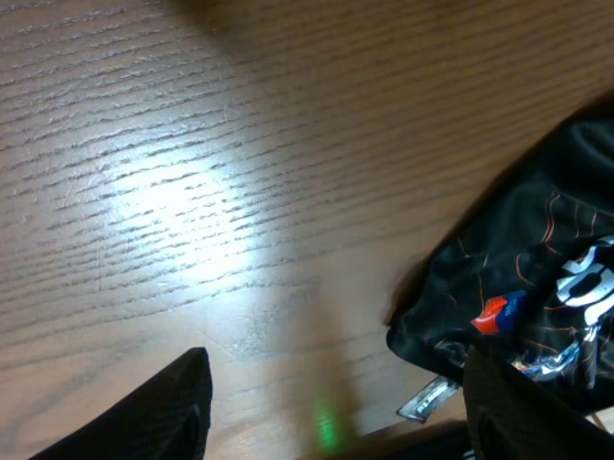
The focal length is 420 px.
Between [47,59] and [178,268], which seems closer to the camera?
[47,59]

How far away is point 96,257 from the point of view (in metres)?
0.176

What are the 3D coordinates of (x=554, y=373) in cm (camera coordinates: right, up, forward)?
(19.2, -11.2, 30.8)

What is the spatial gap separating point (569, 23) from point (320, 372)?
8.49 inches

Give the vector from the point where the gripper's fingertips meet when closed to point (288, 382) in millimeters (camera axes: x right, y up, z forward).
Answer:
(-17, -57, 155)

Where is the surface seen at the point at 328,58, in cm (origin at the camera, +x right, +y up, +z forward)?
(0.8, 6.1, 14.7)

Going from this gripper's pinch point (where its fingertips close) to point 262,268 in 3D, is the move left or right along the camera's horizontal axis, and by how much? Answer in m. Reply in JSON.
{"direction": "left", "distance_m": 0.027}

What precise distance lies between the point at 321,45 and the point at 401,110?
0.041 metres

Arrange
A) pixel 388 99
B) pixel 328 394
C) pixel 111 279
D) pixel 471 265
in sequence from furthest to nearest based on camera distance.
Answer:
pixel 328 394, pixel 471 265, pixel 111 279, pixel 388 99

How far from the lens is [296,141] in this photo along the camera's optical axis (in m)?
0.163

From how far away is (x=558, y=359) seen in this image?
0.286 m

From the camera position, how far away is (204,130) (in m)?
0.154

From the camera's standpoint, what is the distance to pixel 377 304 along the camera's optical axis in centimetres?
22.7

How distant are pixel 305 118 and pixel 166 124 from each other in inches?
1.96

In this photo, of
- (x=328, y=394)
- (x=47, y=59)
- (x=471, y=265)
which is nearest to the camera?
(x=47, y=59)

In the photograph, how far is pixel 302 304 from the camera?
215 mm

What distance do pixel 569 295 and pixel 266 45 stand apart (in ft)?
0.694

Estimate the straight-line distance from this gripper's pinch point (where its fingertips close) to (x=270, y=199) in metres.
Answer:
0.096

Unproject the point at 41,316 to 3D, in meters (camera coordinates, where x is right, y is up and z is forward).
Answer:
(-0.114, -0.037, 0.187)

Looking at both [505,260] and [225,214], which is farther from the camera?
[505,260]

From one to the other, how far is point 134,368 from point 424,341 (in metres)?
0.157

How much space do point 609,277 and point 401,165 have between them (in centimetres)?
14.7

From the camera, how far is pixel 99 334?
19.9cm

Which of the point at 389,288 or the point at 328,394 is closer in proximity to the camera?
the point at 389,288

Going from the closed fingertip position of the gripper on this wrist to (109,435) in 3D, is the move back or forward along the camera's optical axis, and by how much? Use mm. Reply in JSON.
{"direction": "back", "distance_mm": 34}

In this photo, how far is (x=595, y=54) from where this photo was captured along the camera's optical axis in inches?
6.53

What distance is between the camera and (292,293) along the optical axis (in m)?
0.209
